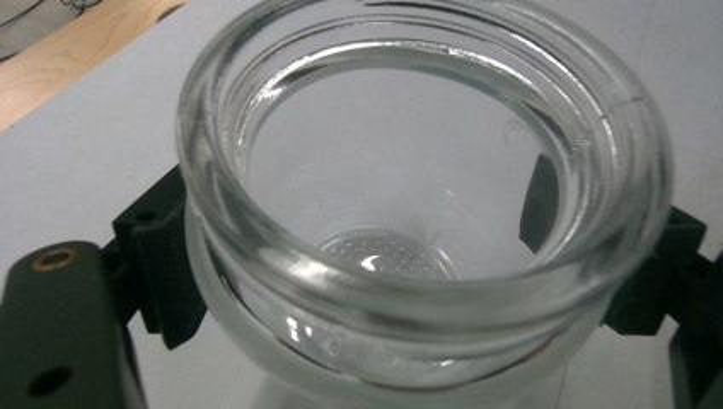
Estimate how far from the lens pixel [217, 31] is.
approximately 0.249m

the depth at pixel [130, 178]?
approximately 0.185m

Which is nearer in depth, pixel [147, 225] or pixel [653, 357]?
pixel [147, 225]

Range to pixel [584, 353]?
approximately 0.136m

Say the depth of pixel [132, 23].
approximately 0.296m

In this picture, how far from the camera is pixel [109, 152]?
approximately 0.194m

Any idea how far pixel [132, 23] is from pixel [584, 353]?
approximately 0.371m

